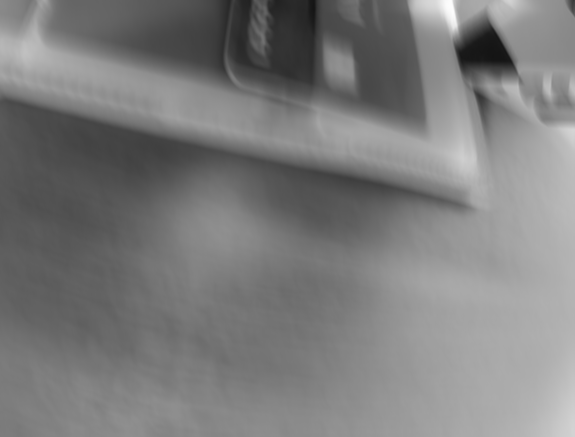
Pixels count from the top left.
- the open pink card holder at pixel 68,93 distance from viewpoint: 0.066 m.
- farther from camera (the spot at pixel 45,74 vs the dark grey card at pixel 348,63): The dark grey card at pixel 348,63.
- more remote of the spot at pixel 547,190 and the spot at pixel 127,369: The spot at pixel 547,190.
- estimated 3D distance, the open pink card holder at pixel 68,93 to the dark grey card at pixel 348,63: 0.067 m.
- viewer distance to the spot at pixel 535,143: 0.145 m.
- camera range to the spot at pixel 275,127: 0.084 m.
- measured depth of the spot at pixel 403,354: 0.091 m.
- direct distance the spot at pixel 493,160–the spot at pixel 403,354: 0.077 m.
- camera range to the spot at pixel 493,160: 0.125 m.
